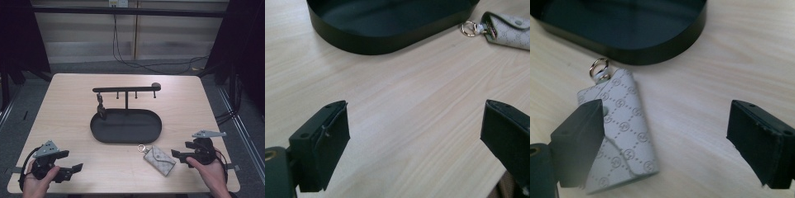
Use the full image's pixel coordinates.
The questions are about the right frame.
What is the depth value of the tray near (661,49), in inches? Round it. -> 8 inches
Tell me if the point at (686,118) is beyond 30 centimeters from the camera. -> No
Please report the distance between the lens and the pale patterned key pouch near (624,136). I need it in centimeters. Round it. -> 15 centimeters
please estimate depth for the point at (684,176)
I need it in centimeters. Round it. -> 15 centimeters
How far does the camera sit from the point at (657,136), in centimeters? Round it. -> 17 centimeters
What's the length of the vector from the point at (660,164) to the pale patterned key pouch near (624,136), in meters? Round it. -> 0.04 meters
